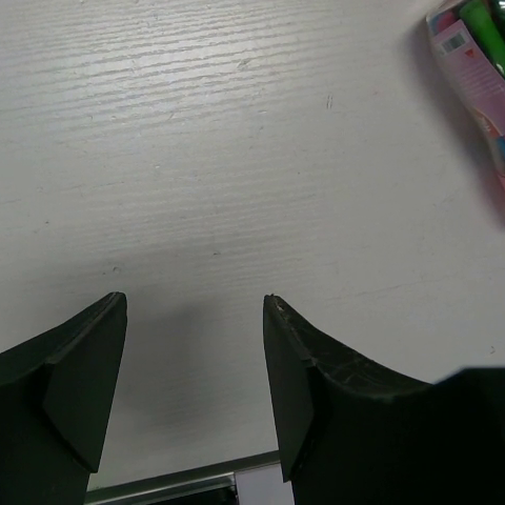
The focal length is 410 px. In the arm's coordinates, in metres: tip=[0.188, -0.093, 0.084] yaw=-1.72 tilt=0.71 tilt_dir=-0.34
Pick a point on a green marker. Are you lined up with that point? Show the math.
Green marker: at (495, 52)
Going straight down, the gripper lands at: (177, 261)
Offset right in the picture ≈ 0.140 m
Offset up in the picture ≈ 0.099 m
Picture right, in the arm's axes = (cos(yaw), sin(yaw)) = (cos(-1.72), sin(-1.72)) = (-0.149, -0.989)
Picture up, in the arm's axes = (-sin(yaw), cos(yaw)) = (0.989, -0.149)
Move = offset right × picture right + offset up × picture up = 0.140 × (-0.149, -0.989) + 0.099 × (0.989, -0.149) = (0.077, -0.153) m
Goal = tip + move = (0.188, -0.093) + (0.077, -0.153) = (0.265, -0.246) m
Distance to move = √(0.077² + (-0.153)²) = 0.171 m
Lined up (within 0.02 m)? 0.171 ≥ 0.02, so no
